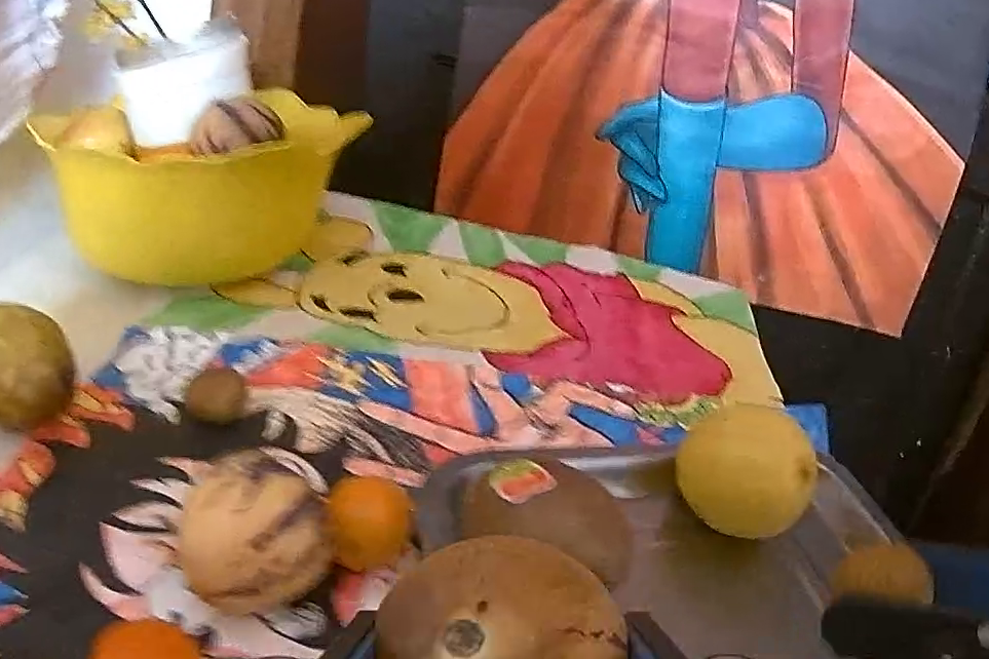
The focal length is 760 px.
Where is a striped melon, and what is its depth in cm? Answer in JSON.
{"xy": [250, 543], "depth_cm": 21.8}
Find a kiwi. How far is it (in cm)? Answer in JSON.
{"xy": [553, 518], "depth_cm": 24.2}
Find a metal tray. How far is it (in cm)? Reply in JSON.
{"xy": [712, 585], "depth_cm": 28.5}
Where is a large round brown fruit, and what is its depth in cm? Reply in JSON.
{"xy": [500, 654], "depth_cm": 12.6}
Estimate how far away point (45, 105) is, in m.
0.392
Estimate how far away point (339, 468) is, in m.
0.318
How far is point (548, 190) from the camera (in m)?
0.784
